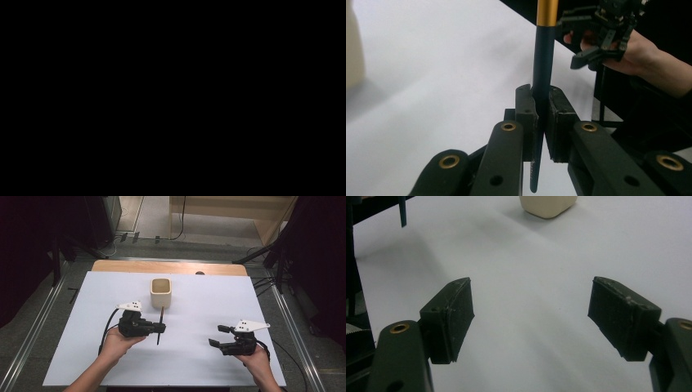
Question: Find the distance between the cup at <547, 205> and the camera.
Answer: It's 27.6 cm away.

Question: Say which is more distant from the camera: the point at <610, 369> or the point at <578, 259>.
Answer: The point at <578, 259> is the more distant one.

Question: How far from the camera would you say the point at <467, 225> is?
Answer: The camera is 34.1 cm from the point at <467, 225>.

